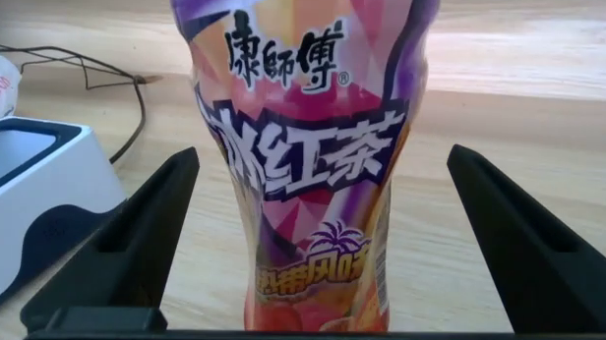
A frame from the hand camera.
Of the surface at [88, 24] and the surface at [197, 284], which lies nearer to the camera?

the surface at [197, 284]

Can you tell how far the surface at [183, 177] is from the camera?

around 0.102 m

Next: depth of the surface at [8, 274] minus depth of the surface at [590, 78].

around -0.182 m

